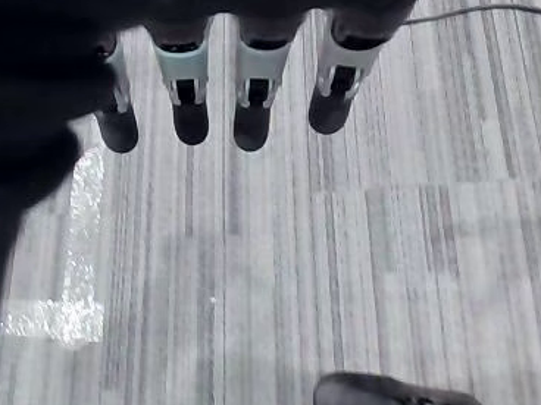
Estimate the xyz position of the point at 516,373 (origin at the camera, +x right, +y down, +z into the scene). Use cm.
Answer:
(27.1, 19.1, 58.6)

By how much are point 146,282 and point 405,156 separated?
1.232ft

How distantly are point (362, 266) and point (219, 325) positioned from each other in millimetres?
193

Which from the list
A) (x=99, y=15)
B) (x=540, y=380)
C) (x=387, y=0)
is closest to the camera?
(x=99, y=15)

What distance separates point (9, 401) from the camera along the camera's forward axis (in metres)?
0.602

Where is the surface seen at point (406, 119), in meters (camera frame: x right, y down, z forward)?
(0.174, -0.110, 0.641)

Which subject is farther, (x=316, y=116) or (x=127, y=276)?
(x=127, y=276)

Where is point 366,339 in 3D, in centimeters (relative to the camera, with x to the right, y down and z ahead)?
(11.1, 16.3, 59.1)

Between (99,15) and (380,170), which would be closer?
(99,15)

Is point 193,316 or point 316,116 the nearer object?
point 316,116

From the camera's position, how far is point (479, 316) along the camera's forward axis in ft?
1.961

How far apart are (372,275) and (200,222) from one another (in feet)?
0.735

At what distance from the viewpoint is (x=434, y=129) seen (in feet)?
2.090

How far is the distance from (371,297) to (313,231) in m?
0.103

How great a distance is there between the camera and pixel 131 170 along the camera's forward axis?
2.047 feet

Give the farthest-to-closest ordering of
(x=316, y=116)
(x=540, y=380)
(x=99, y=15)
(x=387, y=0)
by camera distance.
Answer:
(x=540, y=380) → (x=316, y=116) → (x=387, y=0) → (x=99, y=15)

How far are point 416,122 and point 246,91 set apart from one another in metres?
0.520

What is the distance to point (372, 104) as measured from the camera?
649mm

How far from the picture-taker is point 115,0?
5.9 centimetres

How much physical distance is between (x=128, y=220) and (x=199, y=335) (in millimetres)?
178

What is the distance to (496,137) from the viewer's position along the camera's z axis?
631 mm

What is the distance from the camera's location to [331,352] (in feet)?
1.920

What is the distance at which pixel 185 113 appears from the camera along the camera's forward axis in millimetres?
171
